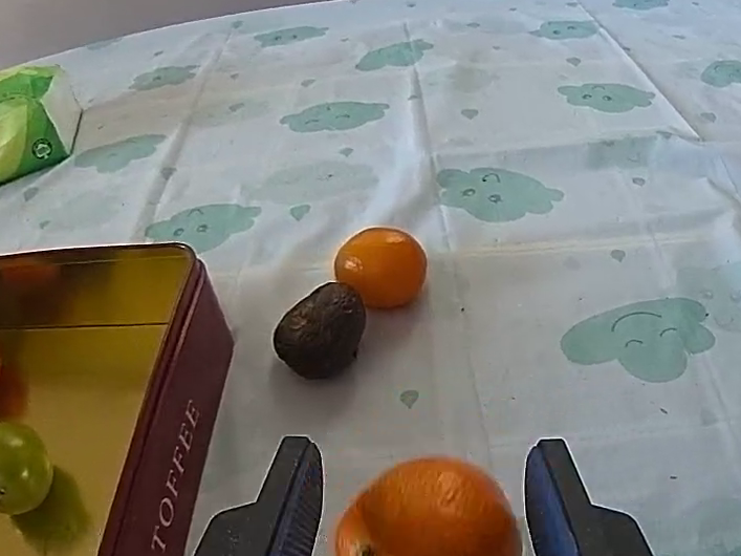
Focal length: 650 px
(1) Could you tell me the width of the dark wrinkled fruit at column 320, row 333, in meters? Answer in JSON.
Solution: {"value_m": 0.039}
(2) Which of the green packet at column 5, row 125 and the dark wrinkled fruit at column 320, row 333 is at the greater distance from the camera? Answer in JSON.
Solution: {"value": "green packet"}
